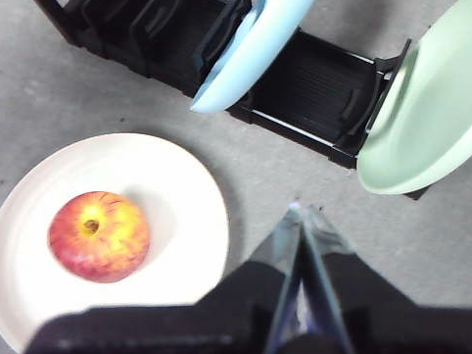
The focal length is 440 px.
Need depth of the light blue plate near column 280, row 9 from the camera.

11.1 in from the camera.

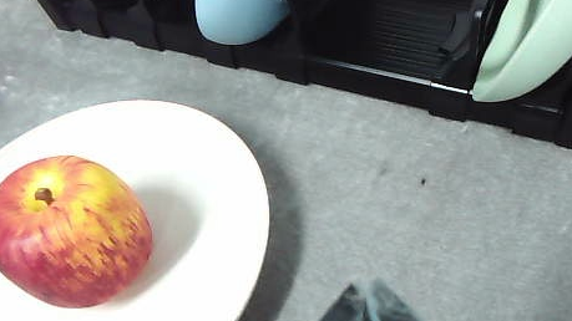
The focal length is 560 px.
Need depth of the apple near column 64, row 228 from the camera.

10.0 in from the camera.

